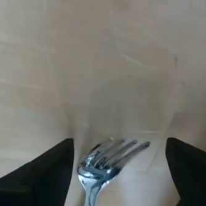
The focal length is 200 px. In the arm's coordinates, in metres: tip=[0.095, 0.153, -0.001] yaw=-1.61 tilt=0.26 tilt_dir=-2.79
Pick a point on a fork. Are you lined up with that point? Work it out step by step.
Fork: at (102, 166)
Where the gripper would land: (117, 140)
Offset right in the picture ≈ -0.009 m
Offset up in the picture ≈ -0.015 m
Picture right, in the arm's axes = (cos(yaw), sin(yaw)) = (cos(-1.61), sin(-1.61)) = (-0.039, -0.999)
Picture up, in the arm's axes = (-sin(yaw), cos(yaw)) = (0.999, -0.039)
Move = offset right × picture right + offset up × picture up = -0.009 × (-0.039, -0.999) + (-0.015) × (0.999, -0.039) = (-0.015, 0.010) m
Goal = tip + move = (0.095, 0.153) + (-0.015, 0.010) = (0.080, 0.163) m
Length of the move = √((-0.015)² + 0.010²) = 0.018 m
Lined up (within 0.02 m)? 0.018 < 0.02, so yes
